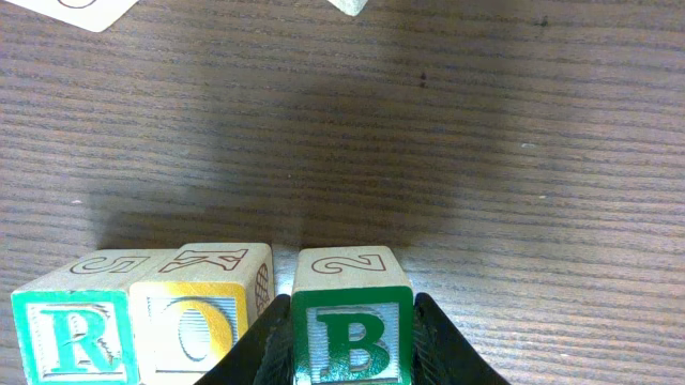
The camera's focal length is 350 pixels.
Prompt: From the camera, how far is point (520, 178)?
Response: 11 centimetres.

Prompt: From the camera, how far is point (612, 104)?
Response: 10 centimetres.

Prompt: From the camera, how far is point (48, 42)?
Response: 10 centimetres.

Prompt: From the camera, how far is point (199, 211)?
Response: 11 centimetres.

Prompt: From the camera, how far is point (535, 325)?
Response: 12 centimetres.

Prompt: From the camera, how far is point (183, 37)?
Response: 10 centimetres.

